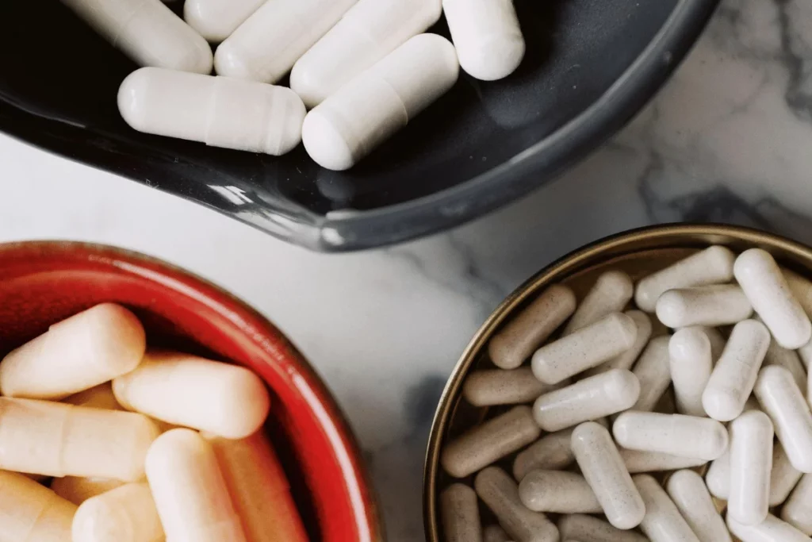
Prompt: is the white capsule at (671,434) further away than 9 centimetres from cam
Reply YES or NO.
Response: YES

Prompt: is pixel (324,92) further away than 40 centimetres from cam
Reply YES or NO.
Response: NO

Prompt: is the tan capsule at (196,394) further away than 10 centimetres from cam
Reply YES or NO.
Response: YES

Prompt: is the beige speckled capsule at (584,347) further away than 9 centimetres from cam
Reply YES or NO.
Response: YES

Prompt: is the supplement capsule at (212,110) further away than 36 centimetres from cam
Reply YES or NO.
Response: NO

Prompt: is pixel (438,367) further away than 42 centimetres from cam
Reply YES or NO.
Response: NO

